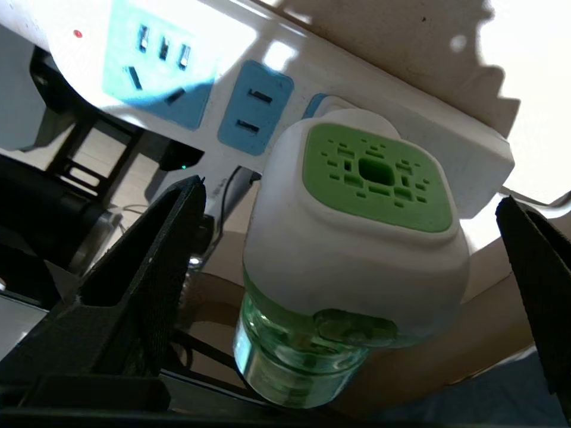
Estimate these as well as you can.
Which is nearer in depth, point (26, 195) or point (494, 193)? point (494, 193)
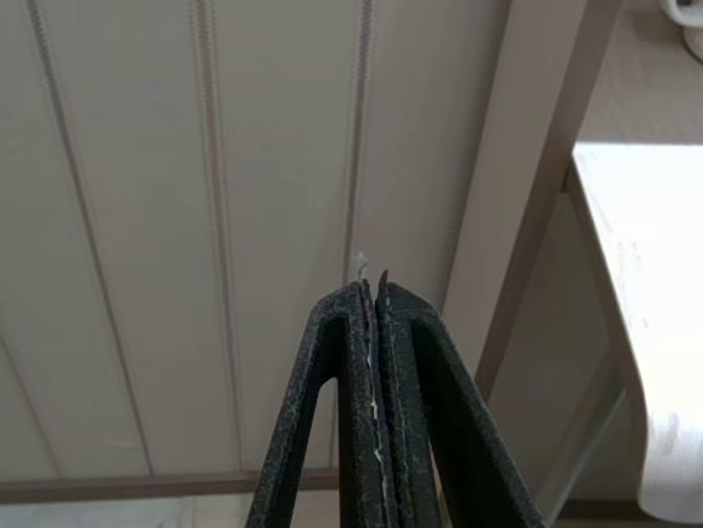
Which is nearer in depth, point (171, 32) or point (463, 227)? point (171, 32)
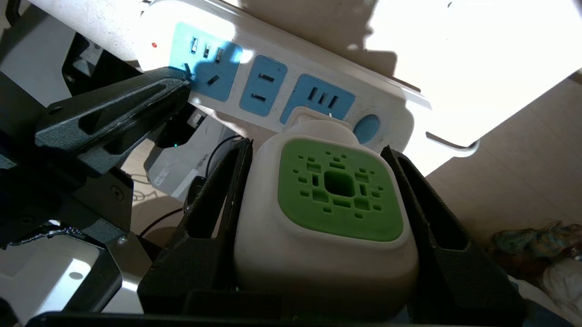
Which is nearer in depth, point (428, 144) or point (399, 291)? point (399, 291)
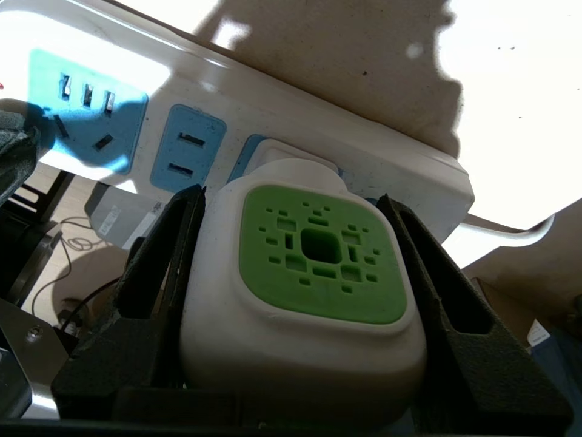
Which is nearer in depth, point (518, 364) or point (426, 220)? point (518, 364)
